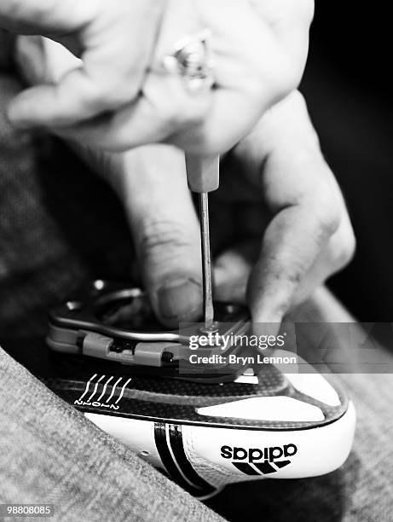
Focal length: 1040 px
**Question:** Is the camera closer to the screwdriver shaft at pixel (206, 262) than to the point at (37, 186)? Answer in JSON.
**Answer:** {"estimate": true}

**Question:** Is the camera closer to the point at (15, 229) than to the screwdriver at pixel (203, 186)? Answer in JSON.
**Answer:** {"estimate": false}

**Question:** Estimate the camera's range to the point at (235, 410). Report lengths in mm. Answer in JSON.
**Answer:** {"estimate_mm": 453}

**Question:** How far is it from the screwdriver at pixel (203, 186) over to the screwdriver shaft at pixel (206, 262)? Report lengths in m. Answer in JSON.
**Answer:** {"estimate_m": 0.051}

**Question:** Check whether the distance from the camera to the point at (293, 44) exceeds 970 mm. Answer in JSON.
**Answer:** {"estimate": false}

